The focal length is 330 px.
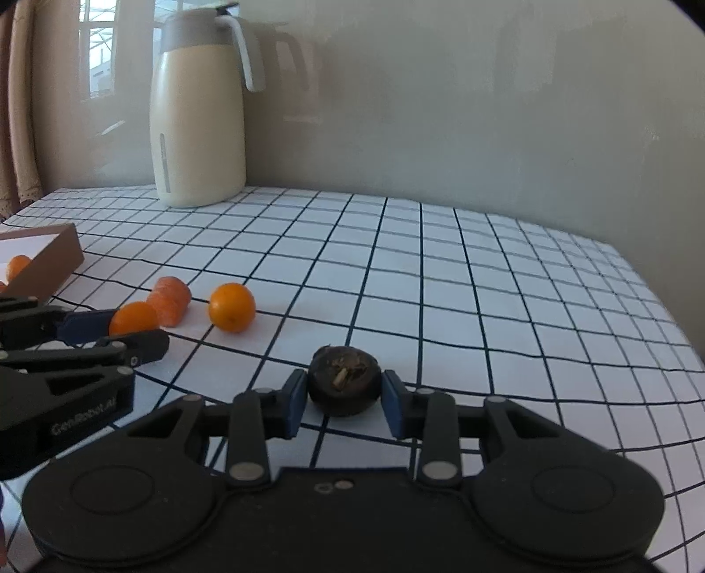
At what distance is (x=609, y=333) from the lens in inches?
9.04

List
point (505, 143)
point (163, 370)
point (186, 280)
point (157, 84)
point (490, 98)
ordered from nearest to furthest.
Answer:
1. point (163, 370)
2. point (186, 280)
3. point (157, 84)
4. point (490, 98)
5. point (505, 143)

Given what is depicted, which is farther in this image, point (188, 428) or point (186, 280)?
point (186, 280)

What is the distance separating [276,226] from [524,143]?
0.349 m

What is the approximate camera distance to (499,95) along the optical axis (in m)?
0.338

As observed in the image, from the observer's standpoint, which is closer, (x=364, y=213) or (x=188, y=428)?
(x=188, y=428)

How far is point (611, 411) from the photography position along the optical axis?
16.3 centimetres

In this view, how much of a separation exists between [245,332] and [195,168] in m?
0.265

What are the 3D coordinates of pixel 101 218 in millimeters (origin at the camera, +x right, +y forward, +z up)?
(-358, 372, 120)

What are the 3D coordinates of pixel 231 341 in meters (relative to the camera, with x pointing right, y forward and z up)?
(-0.075, 0.208, -0.027)

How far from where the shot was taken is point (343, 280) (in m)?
0.272

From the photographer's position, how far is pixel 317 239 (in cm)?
32.7

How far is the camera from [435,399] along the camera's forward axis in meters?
0.092

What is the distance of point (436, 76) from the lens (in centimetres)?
34.4

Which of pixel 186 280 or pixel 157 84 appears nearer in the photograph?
pixel 186 280

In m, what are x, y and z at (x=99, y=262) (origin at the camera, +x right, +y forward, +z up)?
(-0.266, 0.280, 0.041)

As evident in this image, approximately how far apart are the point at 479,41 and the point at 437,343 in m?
0.391

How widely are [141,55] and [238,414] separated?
629 mm

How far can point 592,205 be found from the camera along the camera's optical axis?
38.4 cm

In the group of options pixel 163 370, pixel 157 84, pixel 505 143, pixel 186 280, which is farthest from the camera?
pixel 505 143

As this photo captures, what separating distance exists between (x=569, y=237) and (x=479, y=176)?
0.165 metres

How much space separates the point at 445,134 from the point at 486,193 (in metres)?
0.103

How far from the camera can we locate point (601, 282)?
30.3cm
